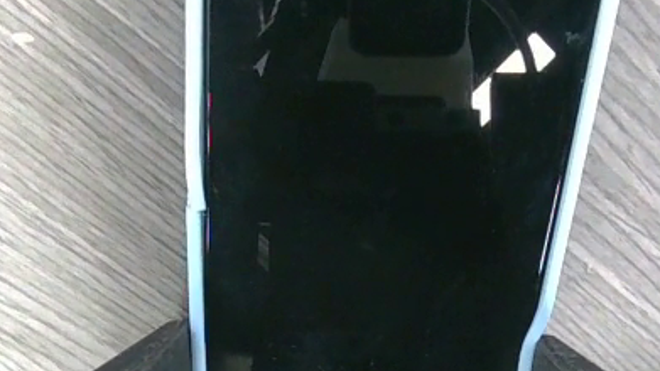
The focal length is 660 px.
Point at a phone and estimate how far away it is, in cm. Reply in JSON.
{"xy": [399, 22], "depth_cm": 11.5}
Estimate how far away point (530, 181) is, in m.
0.13
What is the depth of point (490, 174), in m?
0.13
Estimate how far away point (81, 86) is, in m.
0.13
